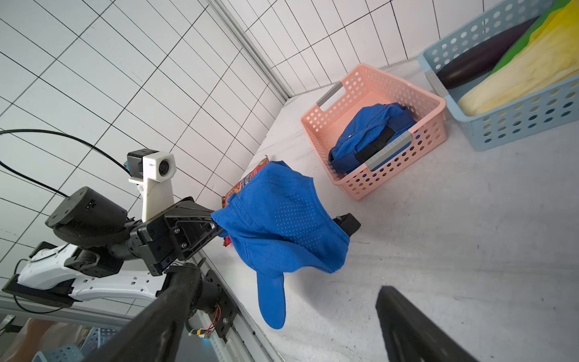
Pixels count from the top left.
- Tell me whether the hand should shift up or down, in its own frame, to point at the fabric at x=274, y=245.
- Down.
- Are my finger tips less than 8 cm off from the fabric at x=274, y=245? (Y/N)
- N.
